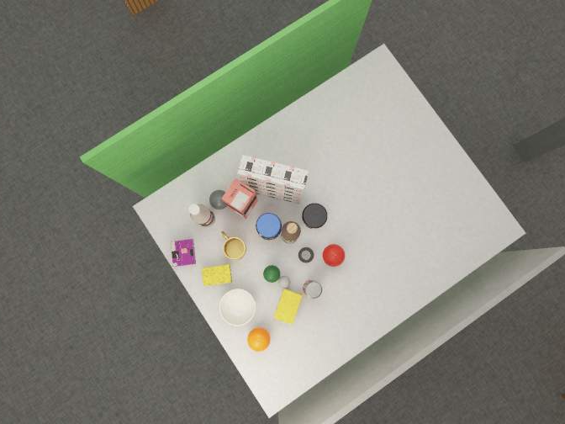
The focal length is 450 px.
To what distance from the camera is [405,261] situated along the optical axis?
1496 millimetres

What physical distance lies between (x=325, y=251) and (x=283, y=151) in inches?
14.86

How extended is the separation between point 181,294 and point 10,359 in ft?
2.952

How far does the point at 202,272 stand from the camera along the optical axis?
4.778 feet

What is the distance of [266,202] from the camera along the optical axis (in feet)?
4.978

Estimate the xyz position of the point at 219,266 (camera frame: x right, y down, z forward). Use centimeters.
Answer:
(-20.8, 17.8, 145.9)

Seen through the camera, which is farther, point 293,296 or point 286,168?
point 293,296

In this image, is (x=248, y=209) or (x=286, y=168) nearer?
(x=286, y=168)

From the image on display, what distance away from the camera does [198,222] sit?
53.66 inches

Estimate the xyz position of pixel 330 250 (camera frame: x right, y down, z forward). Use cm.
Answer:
(15.6, 12.3, 143.4)

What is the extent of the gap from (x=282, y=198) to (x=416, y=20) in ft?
5.392

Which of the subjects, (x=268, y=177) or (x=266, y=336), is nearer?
(x=268, y=177)

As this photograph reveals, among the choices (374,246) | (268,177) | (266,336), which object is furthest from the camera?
(374,246)

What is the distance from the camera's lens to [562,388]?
224.9 cm

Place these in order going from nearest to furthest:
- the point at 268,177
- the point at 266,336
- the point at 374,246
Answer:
the point at 268,177 → the point at 266,336 → the point at 374,246

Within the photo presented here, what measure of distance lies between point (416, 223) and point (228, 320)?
0.707 metres

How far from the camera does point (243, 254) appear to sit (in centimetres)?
142.6

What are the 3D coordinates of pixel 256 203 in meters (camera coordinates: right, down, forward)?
(-0.089, -0.030, 1.503)

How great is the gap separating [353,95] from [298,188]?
51.1 centimetres

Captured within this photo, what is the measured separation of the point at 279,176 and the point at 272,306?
0.468 m

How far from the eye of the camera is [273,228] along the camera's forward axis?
1.410 meters

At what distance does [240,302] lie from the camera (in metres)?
1.467

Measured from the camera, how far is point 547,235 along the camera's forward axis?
7.723ft
